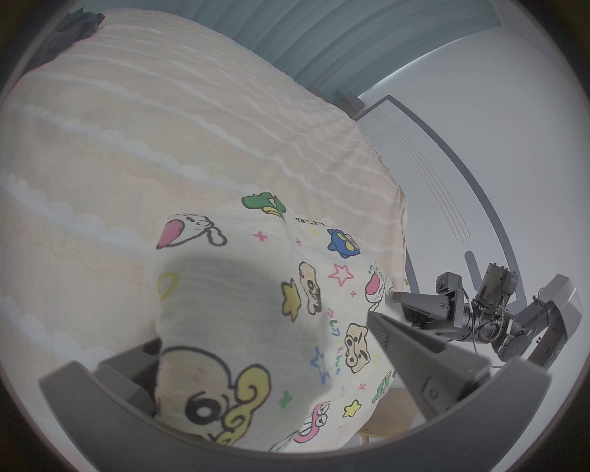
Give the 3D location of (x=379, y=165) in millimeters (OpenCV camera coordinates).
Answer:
(281, -233, 466)

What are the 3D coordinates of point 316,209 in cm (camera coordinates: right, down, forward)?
(3.5, -4.2, 24.6)

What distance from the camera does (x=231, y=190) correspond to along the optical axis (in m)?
0.149

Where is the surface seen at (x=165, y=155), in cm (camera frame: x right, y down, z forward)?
(-11.6, -7.3, 11.0)

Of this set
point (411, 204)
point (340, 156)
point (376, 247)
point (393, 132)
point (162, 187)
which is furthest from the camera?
point (393, 132)

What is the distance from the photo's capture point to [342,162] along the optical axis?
38.4 cm

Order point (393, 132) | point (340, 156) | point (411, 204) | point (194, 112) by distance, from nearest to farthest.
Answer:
point (194, 112)
point (340, 156)
point (411, 204)
point (393, 132)

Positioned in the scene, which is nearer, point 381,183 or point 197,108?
point 197,108

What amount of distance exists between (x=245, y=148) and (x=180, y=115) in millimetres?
92

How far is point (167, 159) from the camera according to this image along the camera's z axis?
0.364ft

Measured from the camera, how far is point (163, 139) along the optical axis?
11.1 centimetres

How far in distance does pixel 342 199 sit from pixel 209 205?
25.9 centimetres

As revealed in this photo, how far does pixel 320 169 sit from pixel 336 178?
49mm

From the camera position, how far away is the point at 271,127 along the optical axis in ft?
0.844

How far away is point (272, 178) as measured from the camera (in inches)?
7.82

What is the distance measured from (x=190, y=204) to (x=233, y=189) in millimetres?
48

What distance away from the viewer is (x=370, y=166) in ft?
1.399

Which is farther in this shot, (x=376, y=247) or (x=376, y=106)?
(x=376, y=106)

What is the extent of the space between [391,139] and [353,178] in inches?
29.22

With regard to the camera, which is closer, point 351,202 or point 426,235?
point 351,202

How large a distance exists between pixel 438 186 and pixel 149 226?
3.017 feet

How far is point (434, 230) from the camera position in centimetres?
54.1

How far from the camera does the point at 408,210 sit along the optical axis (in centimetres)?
64.6
